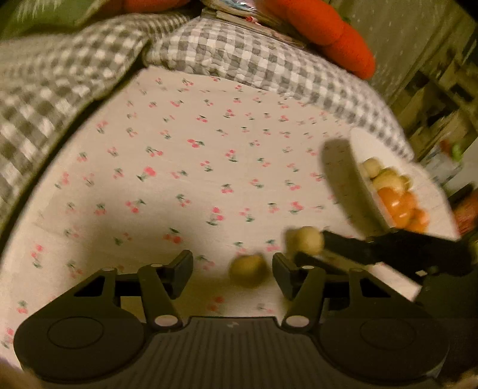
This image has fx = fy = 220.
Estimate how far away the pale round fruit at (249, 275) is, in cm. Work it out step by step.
Real size ~ 2.5 cm
Endpoints: (247, 254), (251, 288)
Apparent size = sqrt((251 - 247)**2 + (288 - 254)**2) = 34 px
Depth = focal length * real size / apparent size = 220 * 2.5 / 34 = 16.2 cm
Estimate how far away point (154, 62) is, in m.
0.29
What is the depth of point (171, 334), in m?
0.05
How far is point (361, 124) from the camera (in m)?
0.37
